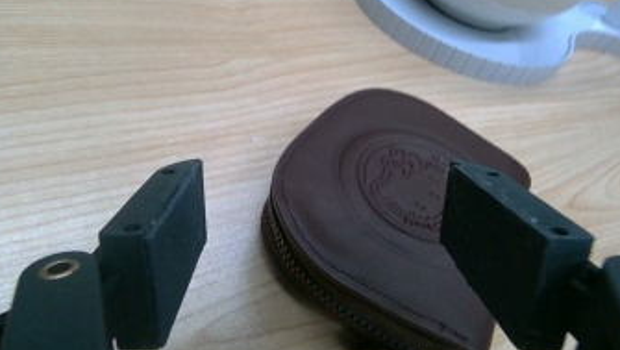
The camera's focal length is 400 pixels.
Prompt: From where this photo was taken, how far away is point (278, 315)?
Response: 0.136 metres

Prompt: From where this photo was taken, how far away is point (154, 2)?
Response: 0.223 metres

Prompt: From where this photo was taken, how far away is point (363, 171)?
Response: 0.148 metres

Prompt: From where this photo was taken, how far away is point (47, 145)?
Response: 0.150 metres

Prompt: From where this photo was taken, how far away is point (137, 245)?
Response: 0.066 metres

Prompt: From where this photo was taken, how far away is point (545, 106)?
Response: 0.264 metres

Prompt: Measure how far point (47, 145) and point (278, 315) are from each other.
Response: 0.110 metres

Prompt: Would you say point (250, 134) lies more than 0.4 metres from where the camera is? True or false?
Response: False

